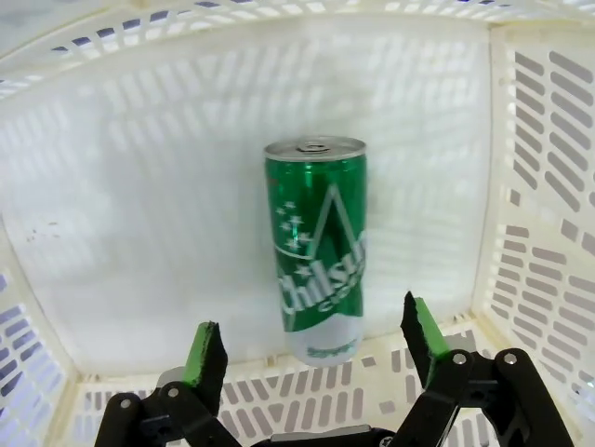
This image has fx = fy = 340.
Tell me the distance between the green drink can seen at (319, 247) and the surface at (452, 305). (in cm) Reply in plain English. Somewhere around 16 cm.
what depth is the green drink can seen at (319, 247) at
(in cm) Reply in plain English. Approximately 17 cm.
What depth would a depth sensor at the camera report for the surface at (500, 169)? (in cm) Reply in plain English. Around 20 cm.
